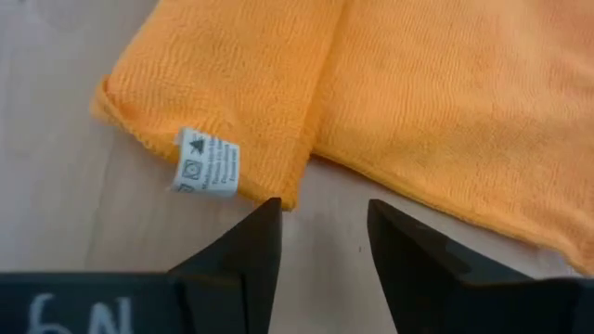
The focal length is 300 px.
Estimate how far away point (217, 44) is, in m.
0.122
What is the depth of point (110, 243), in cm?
11.1
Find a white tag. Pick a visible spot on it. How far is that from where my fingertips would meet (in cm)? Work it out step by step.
Where the fingertips would meet: pixel (329, 219), depth ≈ 10.9 cm
White tag: pixel (206, 162), depth ≈ 10.6 cm
Ahead = object depth − fingertip depth = 10.6 − 10.9 = -0.3 cm
Right of the fingertips ≈ -4.3 cm
Down from the fingertips ≈ -2.0 cm
Straight-line distance = √(ahead² + right² + down²) = √((-0.3)² + (-4.3)² + (-2.0)²) = 4.8 cm
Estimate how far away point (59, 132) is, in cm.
11.6
